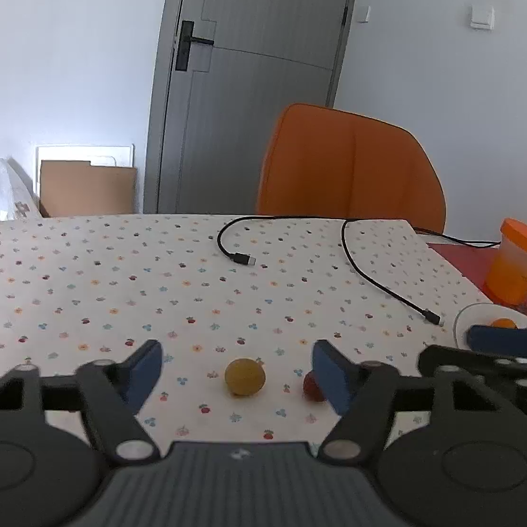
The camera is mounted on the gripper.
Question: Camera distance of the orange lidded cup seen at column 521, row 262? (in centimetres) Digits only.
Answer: 37.9

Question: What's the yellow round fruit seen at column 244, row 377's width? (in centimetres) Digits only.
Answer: 2.9

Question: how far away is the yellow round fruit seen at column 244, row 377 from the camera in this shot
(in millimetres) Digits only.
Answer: 225

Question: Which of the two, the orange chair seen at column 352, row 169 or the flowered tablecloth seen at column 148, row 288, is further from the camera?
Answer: orange chair

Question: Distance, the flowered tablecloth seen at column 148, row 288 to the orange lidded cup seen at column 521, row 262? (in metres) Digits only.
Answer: 0.481

